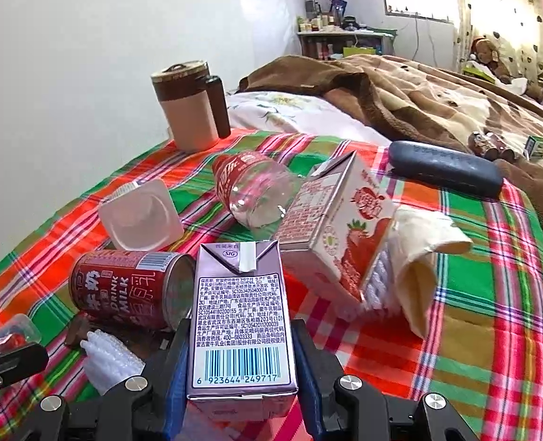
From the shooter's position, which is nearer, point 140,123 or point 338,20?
point 140,123

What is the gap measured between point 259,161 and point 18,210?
1.10 meters

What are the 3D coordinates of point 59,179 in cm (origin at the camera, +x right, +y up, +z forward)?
(-82.6, 19.2, 92.8)

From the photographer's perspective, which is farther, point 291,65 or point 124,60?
point 124,60

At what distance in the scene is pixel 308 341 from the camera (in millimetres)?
96

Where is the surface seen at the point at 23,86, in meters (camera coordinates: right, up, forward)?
(-0.862, 0.536, 0.686)

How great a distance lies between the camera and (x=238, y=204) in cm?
23.6

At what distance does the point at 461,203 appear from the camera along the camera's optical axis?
25.4cm

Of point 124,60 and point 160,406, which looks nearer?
point 160,406

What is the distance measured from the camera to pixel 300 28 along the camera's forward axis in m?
2.02

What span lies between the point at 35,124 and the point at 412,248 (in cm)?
119.6

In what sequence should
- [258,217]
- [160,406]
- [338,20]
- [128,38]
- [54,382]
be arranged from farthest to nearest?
[338,20]
[128,38]
[258,217]
[54,382]
[160,406]

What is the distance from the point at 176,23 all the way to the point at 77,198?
1.25 m

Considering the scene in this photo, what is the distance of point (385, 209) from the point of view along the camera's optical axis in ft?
0.55

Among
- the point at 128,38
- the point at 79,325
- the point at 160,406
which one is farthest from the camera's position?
the point at 128,38

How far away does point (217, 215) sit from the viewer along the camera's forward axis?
274 millimetres

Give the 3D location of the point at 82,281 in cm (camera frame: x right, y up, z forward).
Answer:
(-12.3, -3.7, 15.9)

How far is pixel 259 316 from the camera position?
100 mm

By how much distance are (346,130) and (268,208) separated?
0.44 metres

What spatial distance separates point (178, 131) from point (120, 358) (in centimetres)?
36.0

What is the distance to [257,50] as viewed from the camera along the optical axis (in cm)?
169.8

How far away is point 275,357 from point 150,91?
1.38m

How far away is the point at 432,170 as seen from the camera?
0.930ft
